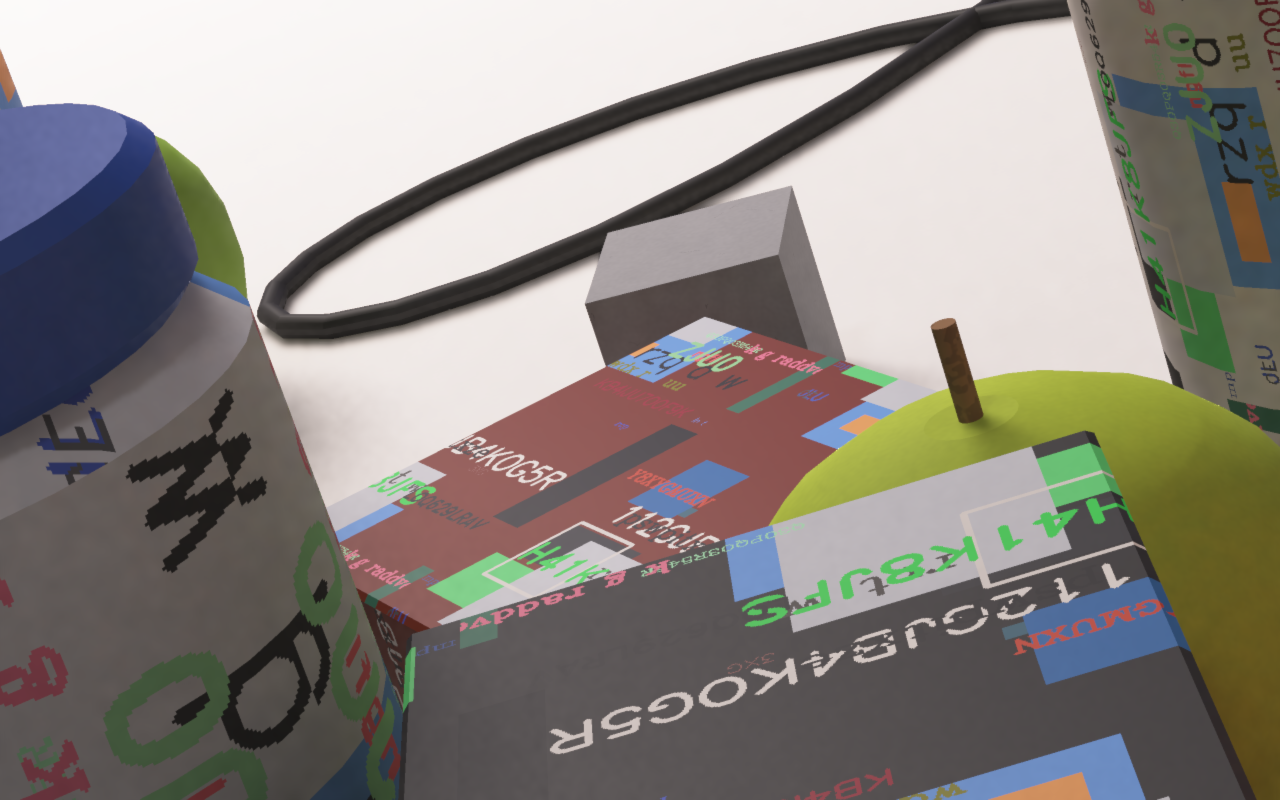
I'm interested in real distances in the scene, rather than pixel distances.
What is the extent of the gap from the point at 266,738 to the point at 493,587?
0.388 ft

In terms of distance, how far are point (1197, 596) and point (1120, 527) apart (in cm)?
4.3

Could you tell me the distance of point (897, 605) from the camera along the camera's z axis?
0.927 ft

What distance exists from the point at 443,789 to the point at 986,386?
9.5 centimetres

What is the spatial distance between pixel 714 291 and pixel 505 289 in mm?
117

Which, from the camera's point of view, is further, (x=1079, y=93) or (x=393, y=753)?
(x=1079, y=93)

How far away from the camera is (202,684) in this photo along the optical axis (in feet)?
0.998

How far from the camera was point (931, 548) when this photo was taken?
0.953 ft

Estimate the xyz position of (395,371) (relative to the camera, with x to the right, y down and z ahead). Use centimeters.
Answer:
(-4.1, -0.5, 59.7)

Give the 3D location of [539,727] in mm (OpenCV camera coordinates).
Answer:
(-8, 26, 282)

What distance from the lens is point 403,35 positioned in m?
0.809

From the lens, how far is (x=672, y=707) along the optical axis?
0.912 feet

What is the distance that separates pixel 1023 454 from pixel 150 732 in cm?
7.8

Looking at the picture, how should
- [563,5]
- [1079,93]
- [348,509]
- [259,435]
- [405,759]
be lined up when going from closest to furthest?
[405,759] < [259,435] < [348,509] < [1079,93] < [563,5]

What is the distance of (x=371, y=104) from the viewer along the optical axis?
0.762m

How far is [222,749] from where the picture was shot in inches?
12.04

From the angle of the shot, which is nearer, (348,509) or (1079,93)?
(348,509)

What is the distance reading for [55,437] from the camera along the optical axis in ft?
0.972

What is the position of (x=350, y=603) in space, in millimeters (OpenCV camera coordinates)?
(-27, 19, 327)

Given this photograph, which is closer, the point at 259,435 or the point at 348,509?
the point at 259,435

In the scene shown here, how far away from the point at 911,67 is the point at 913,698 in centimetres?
40.1

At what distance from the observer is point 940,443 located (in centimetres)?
33.9

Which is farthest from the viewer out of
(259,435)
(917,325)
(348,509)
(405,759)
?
(917,325)
